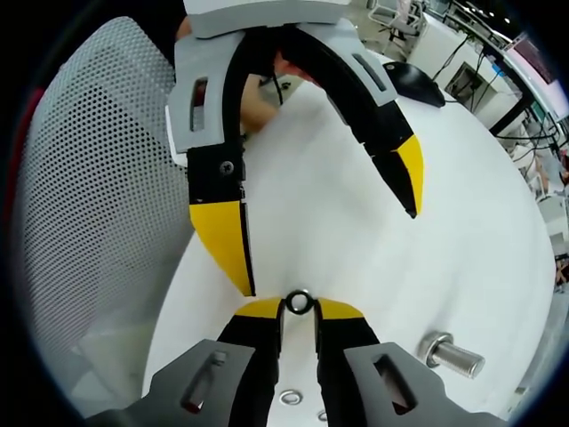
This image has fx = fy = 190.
- sensor-to-washer near (x=299, y=302) distance: 12.1 centimetres
- sensor-to-pixel (x=272, y=316) distance: 8.3 centimetres
- sensor-to-pixel (x=206, y=209) distance: 6.4 centimetres
